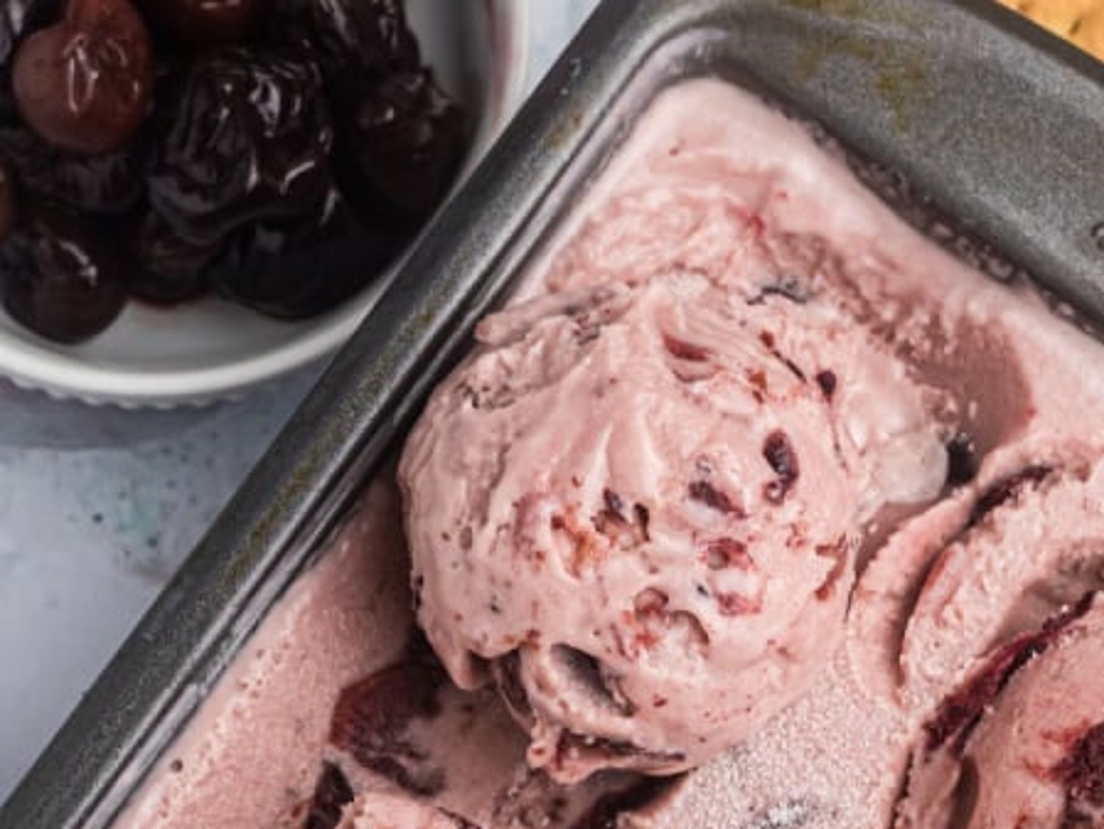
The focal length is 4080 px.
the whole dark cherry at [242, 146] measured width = 2 cm
